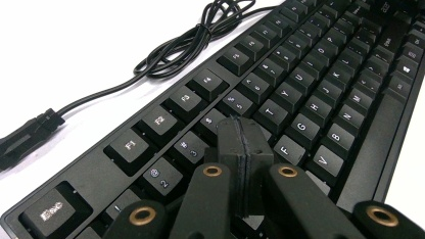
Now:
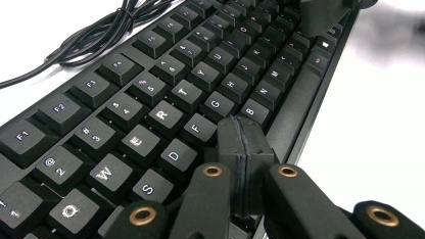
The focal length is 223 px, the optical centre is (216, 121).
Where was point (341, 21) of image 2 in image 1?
[419, 44]
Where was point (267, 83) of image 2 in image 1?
[350, 108]
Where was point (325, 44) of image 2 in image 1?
[406, 69]
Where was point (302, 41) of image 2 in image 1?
[382, 64]
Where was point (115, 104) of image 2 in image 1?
[208, 120]
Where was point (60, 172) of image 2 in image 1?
[164, 183]
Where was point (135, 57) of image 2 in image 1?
[221, 74]
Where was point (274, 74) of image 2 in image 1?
[356, 98]
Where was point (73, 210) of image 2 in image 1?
hidden
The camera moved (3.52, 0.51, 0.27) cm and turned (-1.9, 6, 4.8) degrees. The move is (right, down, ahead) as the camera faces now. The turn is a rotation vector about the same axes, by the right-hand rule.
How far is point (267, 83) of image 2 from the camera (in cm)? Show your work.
Same point in image 1: (350, 108)
Lens distortion: small
Without the rotation = (350, 108) rotated by (1.9, -6, -4.8) degrees = (319, 92)
Disparity in x = 319 − 267 = 52 px
Pixels from centre = 319 − 216 = 103 px
Depth = (focal length × move right − pixels from centre × move ahead) / disparity = (223 × 3.52 − 103 × 0.27) / 52 = (784.96 − 27.81) / 52 = 757.15 / 52 = 14.6 cm
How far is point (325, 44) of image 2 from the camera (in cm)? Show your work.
Same point in image 1: (406, 69)
Lens distortion: small
Without the rotation = (406, 69) rotated by (1.9, -6, -4.8) degrees = (366, 52)
Disparity in x = 366 − 325 = 41 px
Pixels from centre = 366 − 216 = 150 px
Depth = (focal length × move right − pixels from centre × move ahead) / disparity = (223 × 3.52 − 150 × 0.27) / 41 = (784.96 − 40.5) / 41 = 744.46 / 41 = 18.2 cm
